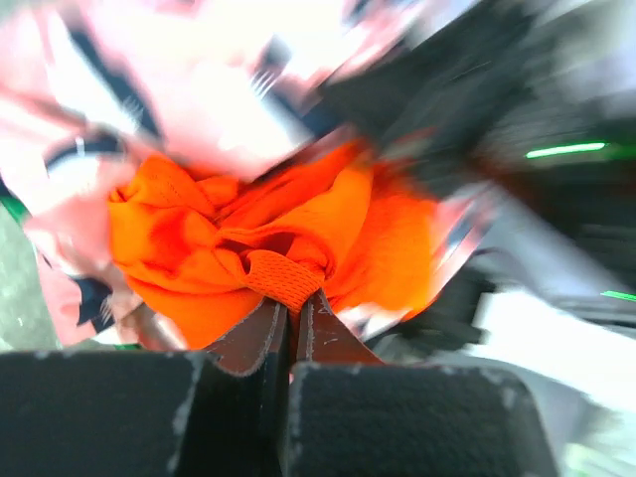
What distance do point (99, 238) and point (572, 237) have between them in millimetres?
252

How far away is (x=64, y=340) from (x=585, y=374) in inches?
15.24

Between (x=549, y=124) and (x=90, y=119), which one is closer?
(x=549, y=124)

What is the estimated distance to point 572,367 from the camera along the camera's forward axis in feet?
1.000

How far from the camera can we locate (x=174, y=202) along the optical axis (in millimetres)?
208

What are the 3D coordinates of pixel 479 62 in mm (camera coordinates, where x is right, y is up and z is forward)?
(72, 80, 172)

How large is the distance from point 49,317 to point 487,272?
0.367 m

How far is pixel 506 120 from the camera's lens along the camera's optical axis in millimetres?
169

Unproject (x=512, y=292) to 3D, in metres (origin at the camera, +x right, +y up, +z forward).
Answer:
(0.169, -0.045, 0.334)

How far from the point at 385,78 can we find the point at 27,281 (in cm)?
30.4

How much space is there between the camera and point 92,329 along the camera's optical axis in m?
0.263

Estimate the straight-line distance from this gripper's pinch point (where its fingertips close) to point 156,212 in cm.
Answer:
10.1

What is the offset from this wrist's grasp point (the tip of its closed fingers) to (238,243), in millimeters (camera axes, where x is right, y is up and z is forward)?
(-25, 16, 3)

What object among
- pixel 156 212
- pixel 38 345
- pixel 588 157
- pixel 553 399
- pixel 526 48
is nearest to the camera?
pixel 588 157

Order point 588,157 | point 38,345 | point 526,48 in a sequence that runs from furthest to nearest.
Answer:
point 38,345
point 526,48
point 588,157

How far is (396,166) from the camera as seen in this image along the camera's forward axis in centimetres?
19.2

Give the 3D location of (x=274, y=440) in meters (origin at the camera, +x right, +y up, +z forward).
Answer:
(-0.008, -0.037, 0.071)

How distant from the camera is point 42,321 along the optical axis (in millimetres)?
304

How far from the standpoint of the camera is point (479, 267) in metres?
0.344

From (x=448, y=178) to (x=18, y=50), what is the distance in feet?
0.761

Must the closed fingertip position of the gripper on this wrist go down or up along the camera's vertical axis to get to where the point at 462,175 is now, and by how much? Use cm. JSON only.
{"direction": "up", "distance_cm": 4.9}

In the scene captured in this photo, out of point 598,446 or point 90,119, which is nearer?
point 90,119

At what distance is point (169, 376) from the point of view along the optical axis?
3.3 cm

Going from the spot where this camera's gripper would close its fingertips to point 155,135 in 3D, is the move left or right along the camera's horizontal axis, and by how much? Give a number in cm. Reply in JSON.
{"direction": "left", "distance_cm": 8.5}

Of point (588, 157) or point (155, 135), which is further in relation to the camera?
point (155, 135)

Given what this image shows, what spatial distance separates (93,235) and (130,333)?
8.3cm

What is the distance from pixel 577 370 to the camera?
303mm
